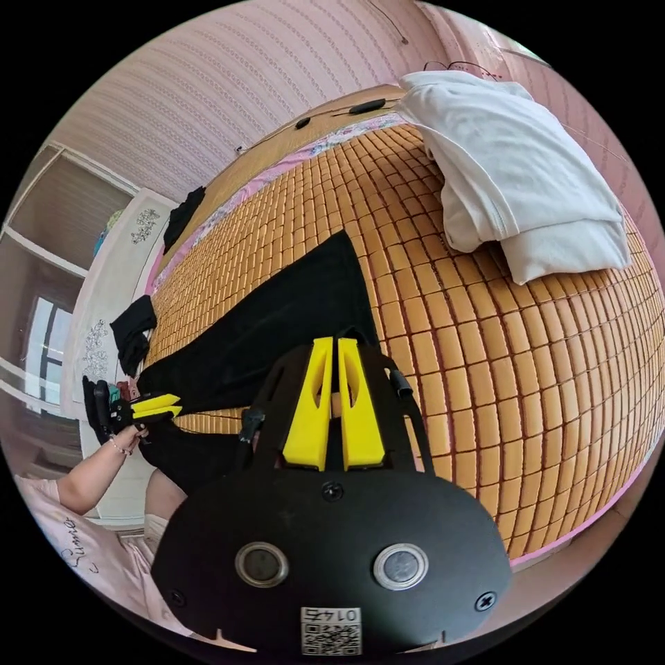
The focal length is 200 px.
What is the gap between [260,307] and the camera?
0.874ft

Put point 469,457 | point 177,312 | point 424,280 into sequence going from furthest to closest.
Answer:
1. point 177,312
2. point 424,280
3. point 469,457

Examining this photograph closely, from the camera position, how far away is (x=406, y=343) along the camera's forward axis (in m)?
0.167

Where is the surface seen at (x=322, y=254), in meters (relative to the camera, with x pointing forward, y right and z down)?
(0.240, -0.015, -0.110)

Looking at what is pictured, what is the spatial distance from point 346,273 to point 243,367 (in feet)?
0.616

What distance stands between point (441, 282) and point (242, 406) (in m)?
0.284

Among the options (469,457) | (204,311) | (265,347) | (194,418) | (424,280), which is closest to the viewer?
(469,457)

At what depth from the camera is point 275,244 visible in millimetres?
299

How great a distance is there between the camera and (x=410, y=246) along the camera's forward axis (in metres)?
0.189

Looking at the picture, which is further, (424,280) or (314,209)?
(314,209)

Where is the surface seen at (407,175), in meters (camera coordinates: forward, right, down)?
(0.214, 0.108, -0.238)

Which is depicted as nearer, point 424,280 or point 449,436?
point 449,436

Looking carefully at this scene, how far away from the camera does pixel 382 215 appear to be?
8.49 inches

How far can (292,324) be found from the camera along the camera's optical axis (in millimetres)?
231

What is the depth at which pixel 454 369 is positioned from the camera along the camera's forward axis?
0.143 meters

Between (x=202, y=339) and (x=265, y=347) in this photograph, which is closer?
(x=265, y=347)

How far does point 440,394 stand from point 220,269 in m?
0.463

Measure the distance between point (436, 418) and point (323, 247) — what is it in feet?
0.767

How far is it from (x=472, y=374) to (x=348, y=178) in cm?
34.5

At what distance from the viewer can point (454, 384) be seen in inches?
5.54

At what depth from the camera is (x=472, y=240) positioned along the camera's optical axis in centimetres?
13.4

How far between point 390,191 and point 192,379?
18.36 inches

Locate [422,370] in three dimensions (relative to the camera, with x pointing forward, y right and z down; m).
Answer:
(0.155, 0.076, 0.027)
